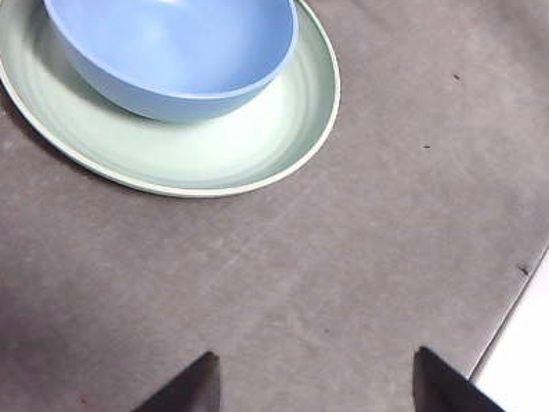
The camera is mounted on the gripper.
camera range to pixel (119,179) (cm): 33.2
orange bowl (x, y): not found
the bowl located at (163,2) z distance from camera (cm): 41.1
